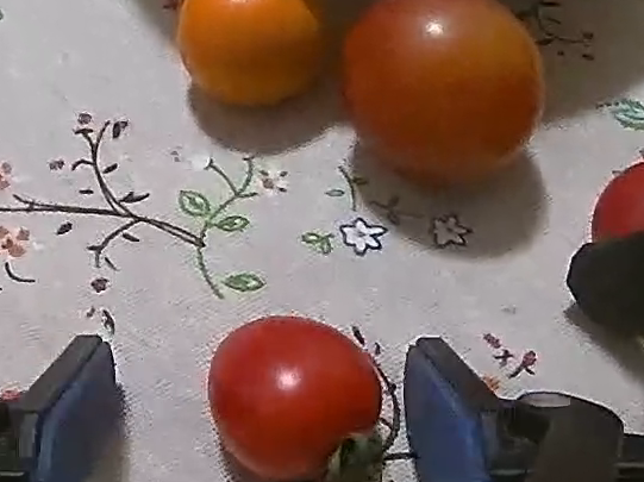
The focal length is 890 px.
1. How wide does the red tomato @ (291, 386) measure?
About 2.8 centimetres.
